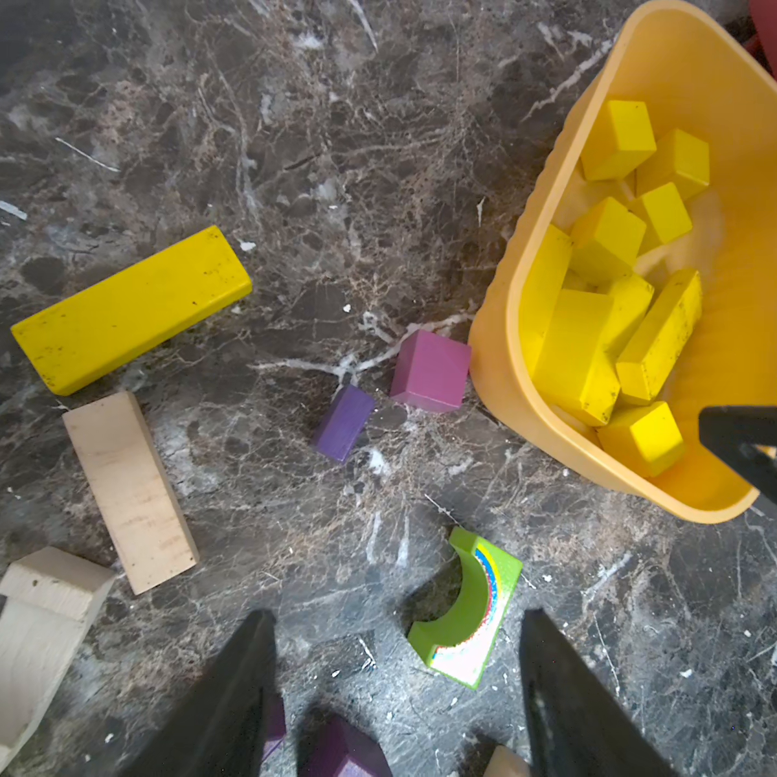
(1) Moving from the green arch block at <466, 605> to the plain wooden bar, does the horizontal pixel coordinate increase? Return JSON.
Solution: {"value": "no"}
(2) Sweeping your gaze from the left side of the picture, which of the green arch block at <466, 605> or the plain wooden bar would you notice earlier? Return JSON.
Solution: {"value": "the plain wooden bar"}
